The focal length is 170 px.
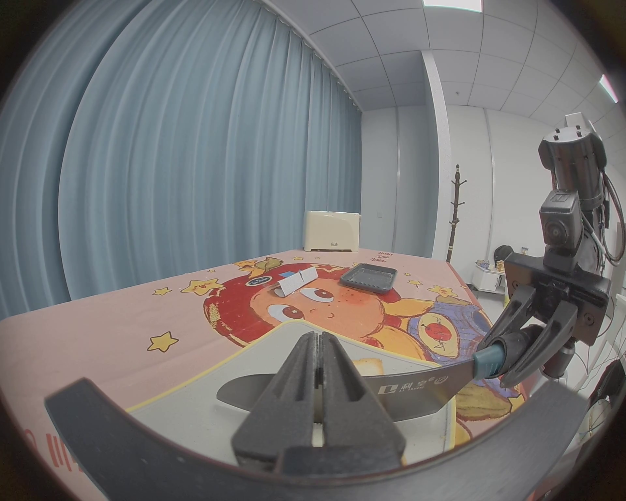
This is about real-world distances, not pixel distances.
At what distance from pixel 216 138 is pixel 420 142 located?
2.825 meters

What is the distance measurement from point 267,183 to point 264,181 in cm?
3.1

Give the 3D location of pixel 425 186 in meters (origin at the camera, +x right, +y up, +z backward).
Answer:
(1.735, 0.966, -2.208)

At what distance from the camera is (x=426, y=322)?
0.681 ft

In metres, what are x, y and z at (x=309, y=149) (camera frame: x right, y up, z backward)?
(-0.030, 0.937, -1.444)

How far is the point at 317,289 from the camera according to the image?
32.4 cm

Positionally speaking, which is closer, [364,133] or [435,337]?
[435,337]

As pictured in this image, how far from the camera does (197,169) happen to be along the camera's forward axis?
2.350 ft

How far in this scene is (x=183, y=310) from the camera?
20.8 centimetres

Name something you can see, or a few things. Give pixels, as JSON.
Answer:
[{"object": "knife", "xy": [407, 390]}]

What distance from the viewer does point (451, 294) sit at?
0.292 meters

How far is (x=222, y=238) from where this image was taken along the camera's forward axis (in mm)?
903

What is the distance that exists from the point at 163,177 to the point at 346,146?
2183 millimetres

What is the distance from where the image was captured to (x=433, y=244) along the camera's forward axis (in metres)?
1.366

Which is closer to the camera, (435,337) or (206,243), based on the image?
(435,337)

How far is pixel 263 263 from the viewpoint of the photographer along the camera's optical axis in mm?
477

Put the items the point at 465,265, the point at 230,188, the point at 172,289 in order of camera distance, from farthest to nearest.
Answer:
the point at 465,265, the point at 230,188, the point at 172,289

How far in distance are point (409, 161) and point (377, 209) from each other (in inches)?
37.43
